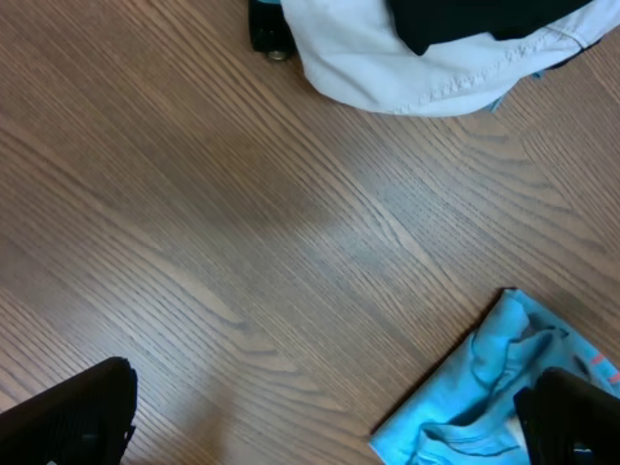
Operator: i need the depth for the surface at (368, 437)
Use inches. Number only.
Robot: 16.0
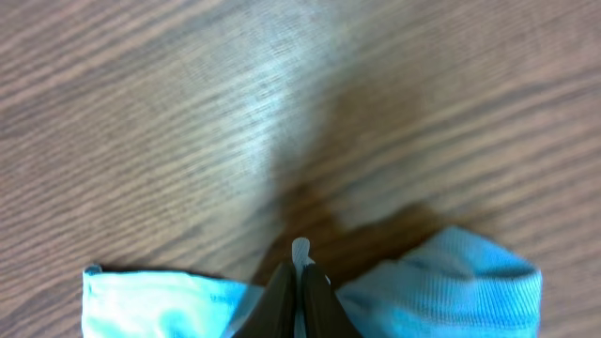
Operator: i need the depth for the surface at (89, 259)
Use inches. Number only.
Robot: 6.7
